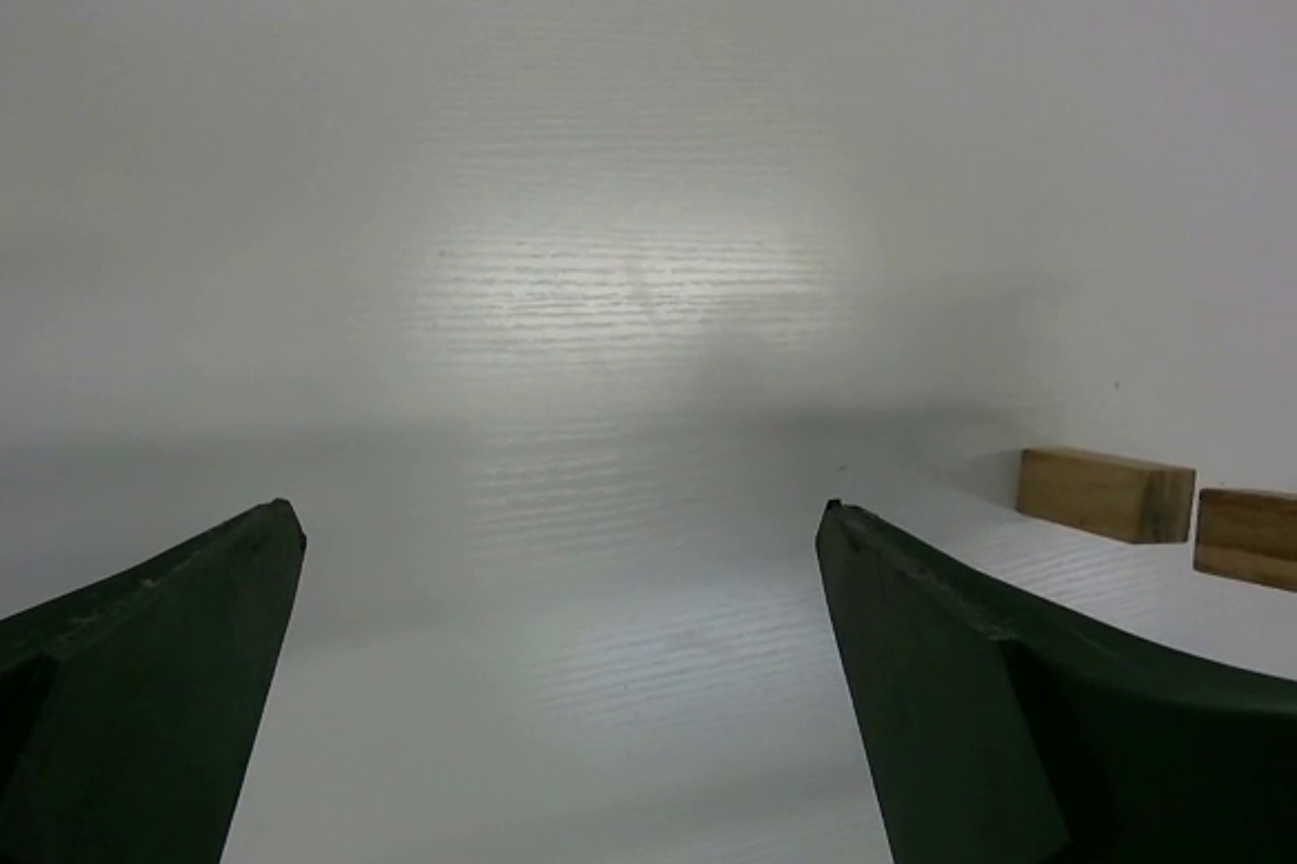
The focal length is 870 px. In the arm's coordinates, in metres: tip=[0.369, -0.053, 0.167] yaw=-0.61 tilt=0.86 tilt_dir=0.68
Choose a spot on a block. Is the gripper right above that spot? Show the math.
Block: at (1131, 500)
Where the gripper would land: (430, 443)
Error right in the picture ≈ 0.258 m
Error up in the picture ≈ -0.027 m
Picture right, in the arm's axes = (cos(yaw), sin(yaw)) = (cos(-0.61), sin(-0.61)) = (0.820, -0.573)
Picture up, in the arm's axes = (-sin(yaw), cos(yaw)) = (0.573, 0.820)
Move = error right × picture right + error up × picture up = 0.258 × (0.820, -0.573) + (-0.027) × (0.573, 0.820) = (0.196, -0.170) m
Target = tip + move = (0.369, -0.053) + (0.196, -0.170) = (0.565, -0.223) m
Length of the move = √(0.196² + (-0.170)²) = 0.259 m
Lined up (within 0.02 m)? 0.259 ≥ 0.02, so no
